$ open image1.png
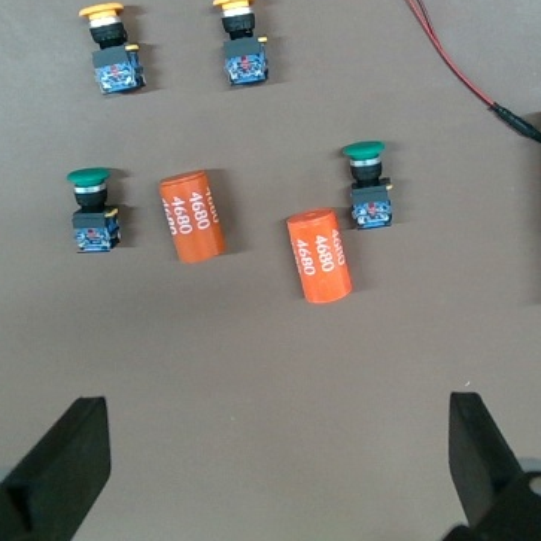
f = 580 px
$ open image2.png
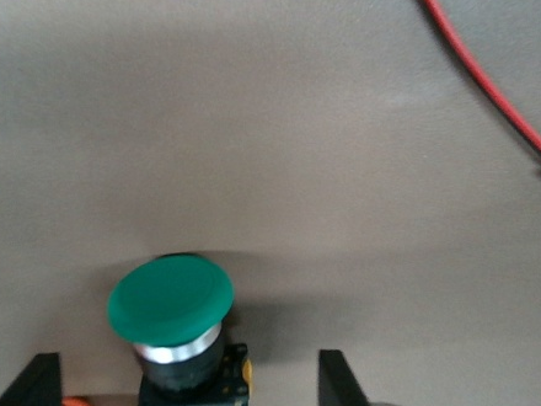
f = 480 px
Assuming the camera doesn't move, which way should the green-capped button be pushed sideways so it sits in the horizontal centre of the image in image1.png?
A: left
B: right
A: left
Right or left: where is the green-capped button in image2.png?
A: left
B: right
A: left
